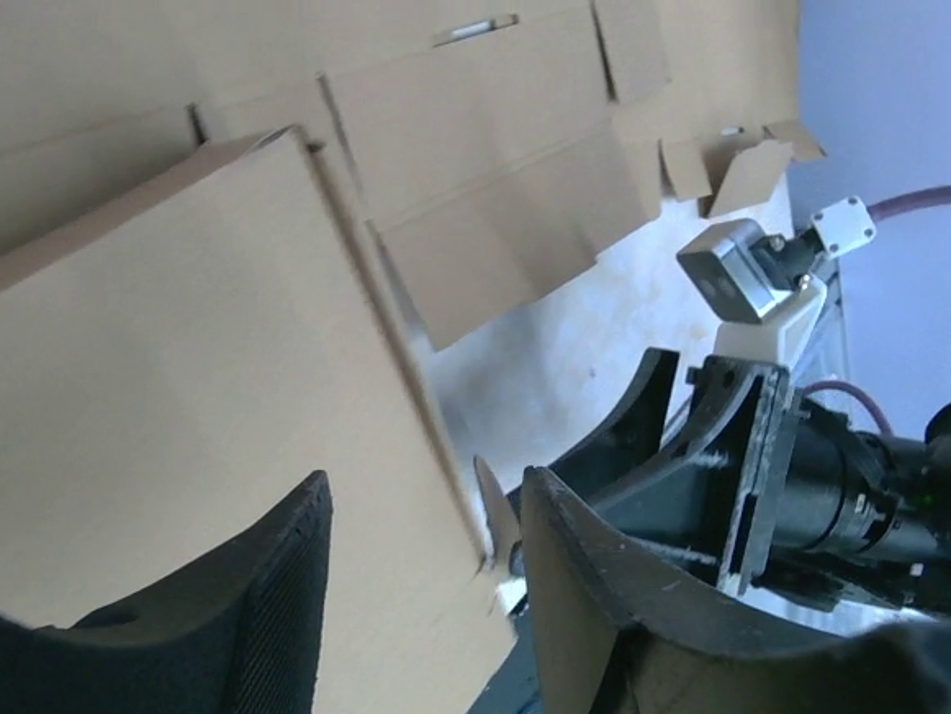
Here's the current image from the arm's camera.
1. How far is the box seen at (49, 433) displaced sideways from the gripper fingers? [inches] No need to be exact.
left 4
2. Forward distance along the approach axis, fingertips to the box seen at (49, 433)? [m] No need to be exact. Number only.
0.02
